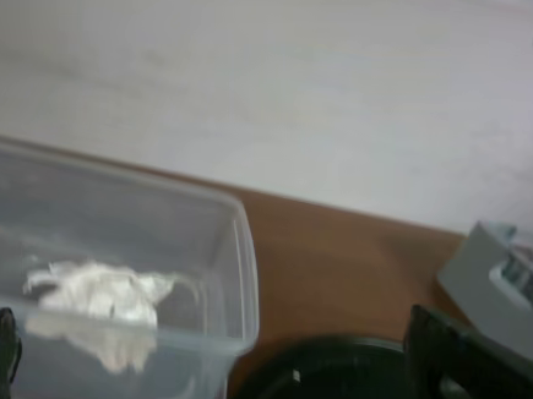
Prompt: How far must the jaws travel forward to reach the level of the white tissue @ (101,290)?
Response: approx. 18.4 centimetres

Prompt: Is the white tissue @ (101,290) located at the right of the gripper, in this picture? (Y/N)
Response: N

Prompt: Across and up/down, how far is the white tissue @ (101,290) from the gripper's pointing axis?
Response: left by 9.3 centimetres / down by 14.7 centimetres

